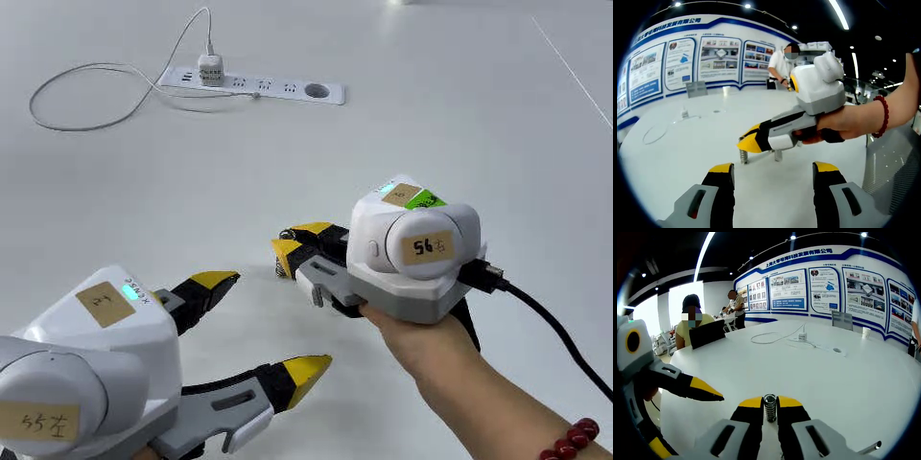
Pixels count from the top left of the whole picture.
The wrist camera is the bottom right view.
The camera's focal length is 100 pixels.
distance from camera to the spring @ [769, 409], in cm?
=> I'd say 11.2 cm.
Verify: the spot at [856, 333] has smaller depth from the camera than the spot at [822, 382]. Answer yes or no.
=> no
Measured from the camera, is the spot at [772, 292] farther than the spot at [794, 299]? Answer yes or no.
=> yes
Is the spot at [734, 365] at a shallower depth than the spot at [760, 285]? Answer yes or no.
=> yes
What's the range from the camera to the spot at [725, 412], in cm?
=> Its depth is about 14.1 cm.
